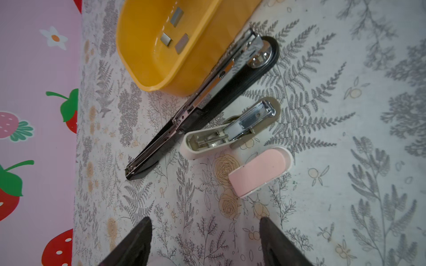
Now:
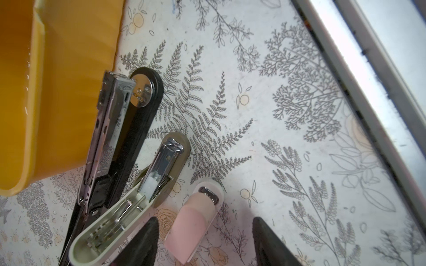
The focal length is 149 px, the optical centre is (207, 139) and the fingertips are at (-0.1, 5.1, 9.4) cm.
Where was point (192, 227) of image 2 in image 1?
[268, 167]
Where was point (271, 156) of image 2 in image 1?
[358, 152]
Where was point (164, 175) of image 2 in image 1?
[249, 128]
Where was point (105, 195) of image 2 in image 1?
[191, 124]
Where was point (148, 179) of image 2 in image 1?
[236, 124]
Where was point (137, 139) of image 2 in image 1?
[236, 92]
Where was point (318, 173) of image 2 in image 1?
[404, 185]
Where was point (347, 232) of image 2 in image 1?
[408, 250]
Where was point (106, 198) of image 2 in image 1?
[190, 127]
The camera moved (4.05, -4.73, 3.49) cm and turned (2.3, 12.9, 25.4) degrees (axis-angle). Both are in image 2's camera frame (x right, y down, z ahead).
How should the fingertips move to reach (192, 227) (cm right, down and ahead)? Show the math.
Match in image 1: (268, 167)
Lens distortion: small
Without the rotation = (268, 167) rotated by (-2.3, -12.9, -25.4) degrees = (240, 151)
Shift in y = 151 - 227 = -76 px
Pixels from centre = 151 - 139 = 12 px
Depth = (focal length * move down - pixels from centre * move ahead) / shift = (149 * (-4.73) - 12 * 3.49) / (-76) = (-704.77 - 41.88) / (-76) = -746.65 / (-76) = 9.8 cm
Right of the camera ~ -1.0 cm
Down from the camera ~ 5.4 cm
Offset = (right, down, depth) - fingertips = (-1.0, 5.4, 9.8) - (-0.1, 5.1, 9.4) = (-0.9, 0.3, 0.4) cm
Between the fingers? yes
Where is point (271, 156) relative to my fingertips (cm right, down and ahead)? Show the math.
Match in image 1: (358, 152)
Lens distortion: small
Without the rotation = (358, 152) rotated by (-2.3, -12.9, -25.4) degrees = (296, 107)
Shift in y = 107 - 156 = -49 px
Pixels from centre = 107 - 139 = -32 px
Depth = (focal length * move down - pixels from centre * move ahead) / shift = (149 * (-4.73) - (-32) * 3.49) / (-49) = (-704.77 - (-111.68)) / (-49) = -593.09 / (-49) = 12.1 cm
Right of the camera = (x - centre x) * depth / focal length = (271 - 207) * 12.1 / 149 = 5.2 cm
Down from the camera = (y - centre y) * depth / focal length = (156 - 139) * 12.1 / 149 = 1.4 cm
Offset = (right, down, depth) - fingertips = (5.2, 1.4, 12.1) - (-0.1, 5.1, 9.4) = (5.3, -3.7, 2.7) cm
Between the fingers? no
